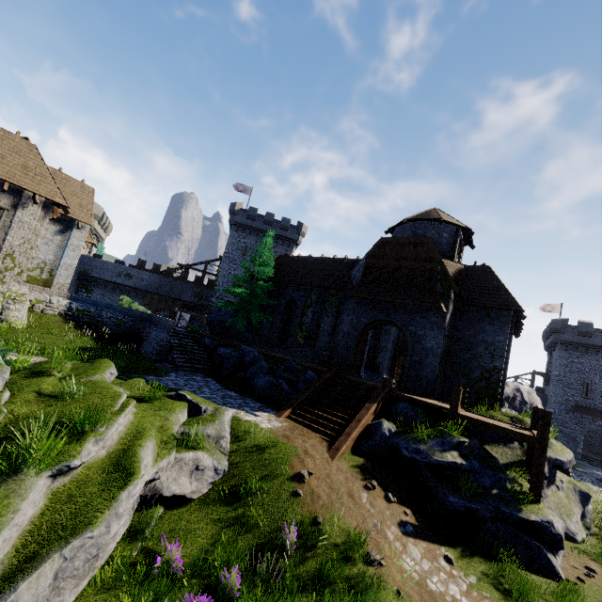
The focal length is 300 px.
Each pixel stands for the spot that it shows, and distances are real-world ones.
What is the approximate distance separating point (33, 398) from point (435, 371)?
16093 mm

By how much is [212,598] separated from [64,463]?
3.89 m

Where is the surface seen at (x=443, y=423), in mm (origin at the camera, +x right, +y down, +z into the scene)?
(5829, 5021, 12312)

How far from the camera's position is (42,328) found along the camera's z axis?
61.7ft

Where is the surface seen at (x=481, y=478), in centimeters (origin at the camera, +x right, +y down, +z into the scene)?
(659, 649, 1102)

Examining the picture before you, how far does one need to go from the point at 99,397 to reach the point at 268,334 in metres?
18.7

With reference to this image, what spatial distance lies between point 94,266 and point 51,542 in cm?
4430

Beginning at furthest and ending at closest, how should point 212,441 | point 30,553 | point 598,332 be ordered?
point 598,332 → point 212,441 → point 30,553

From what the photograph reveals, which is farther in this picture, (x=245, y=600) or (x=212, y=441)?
(x=212, y=441)

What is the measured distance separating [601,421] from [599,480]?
14.6m

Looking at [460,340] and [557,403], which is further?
[557,403]

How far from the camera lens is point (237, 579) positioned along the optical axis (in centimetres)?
602

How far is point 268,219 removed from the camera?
44375mm

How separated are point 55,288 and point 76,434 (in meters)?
20.7

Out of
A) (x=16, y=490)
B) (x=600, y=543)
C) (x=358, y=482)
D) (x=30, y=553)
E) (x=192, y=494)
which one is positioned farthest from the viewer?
(x=600, y=543)

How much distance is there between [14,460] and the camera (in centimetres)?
525

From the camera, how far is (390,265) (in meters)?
18.7

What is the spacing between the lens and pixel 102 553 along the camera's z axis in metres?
5.50

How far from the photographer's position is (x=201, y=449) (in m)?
8.25

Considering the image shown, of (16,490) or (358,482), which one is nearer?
(16,490)

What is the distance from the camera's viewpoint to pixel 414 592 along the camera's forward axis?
23.7 feet

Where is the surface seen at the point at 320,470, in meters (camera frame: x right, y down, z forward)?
(0.62, 5.48, 9.71)

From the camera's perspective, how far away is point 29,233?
17859mm
